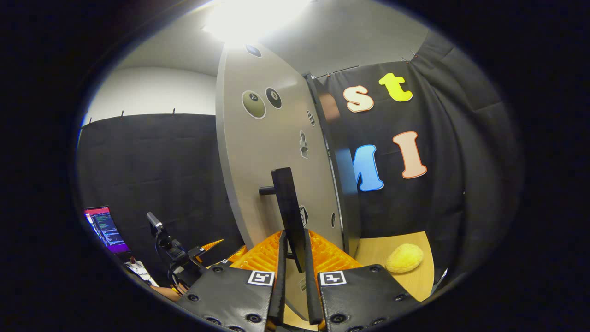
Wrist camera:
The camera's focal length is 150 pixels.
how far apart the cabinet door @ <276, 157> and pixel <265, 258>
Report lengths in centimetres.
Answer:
13.4 cm.
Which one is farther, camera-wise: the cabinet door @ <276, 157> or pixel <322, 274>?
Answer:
The cabinet door @ <276, 157>.
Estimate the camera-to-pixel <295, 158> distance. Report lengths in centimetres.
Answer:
23.1 cm.
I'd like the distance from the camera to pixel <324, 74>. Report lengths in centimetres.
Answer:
94.7 cm.
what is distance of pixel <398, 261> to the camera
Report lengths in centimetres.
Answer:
35.0 cm.
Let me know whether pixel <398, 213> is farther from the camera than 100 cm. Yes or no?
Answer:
No.
